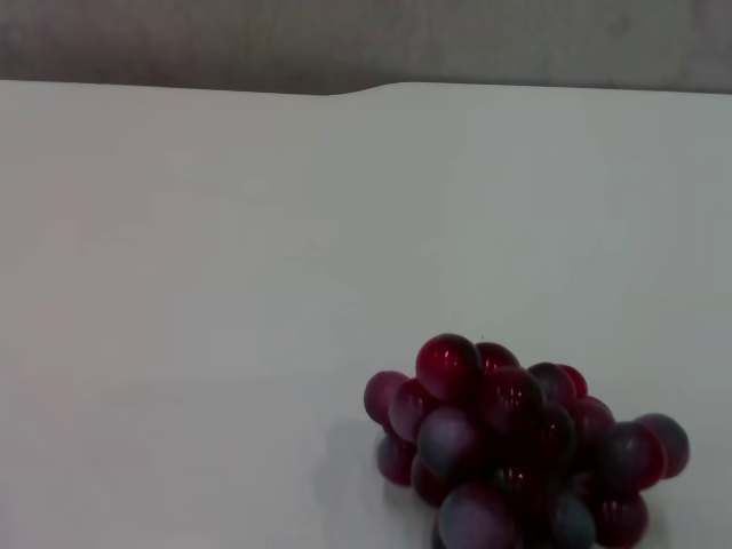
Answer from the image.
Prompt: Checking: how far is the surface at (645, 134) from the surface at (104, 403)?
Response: 32.0 cm

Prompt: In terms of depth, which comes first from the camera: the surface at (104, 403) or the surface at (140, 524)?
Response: It looks like the surface at (140, 524) is nearer.

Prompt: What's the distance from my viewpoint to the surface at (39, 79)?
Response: Depth: 52.0 cm.

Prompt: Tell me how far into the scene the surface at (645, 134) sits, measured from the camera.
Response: 40.1 cm or so.

